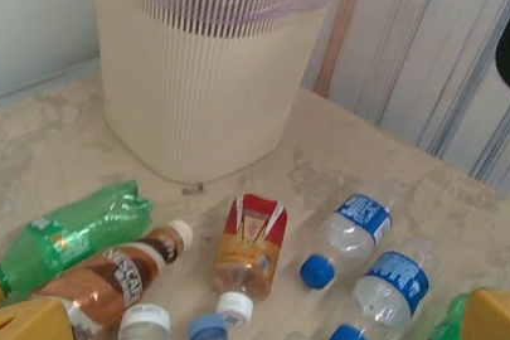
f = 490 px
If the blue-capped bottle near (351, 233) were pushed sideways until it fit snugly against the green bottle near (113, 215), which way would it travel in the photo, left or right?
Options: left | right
left
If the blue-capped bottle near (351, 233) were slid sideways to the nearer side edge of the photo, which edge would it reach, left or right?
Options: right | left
right
